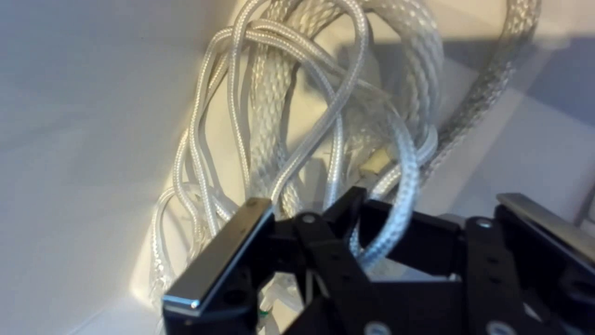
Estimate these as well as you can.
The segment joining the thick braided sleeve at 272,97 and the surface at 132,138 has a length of 9.4 cm.
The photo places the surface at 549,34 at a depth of 18.3 cm.
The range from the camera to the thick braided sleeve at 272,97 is 21.1 cm.
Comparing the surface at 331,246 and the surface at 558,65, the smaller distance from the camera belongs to the surface at 331,246.
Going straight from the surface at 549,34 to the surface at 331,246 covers 17.7 cm.
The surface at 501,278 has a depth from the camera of 8.6 cm.
